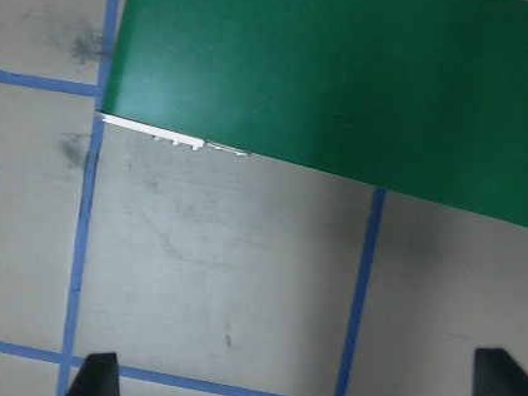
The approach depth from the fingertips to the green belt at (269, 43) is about 25.4 centimeters.
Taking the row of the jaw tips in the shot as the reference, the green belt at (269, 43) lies above it.
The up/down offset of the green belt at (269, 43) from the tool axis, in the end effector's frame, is 10.9 centimeters up.
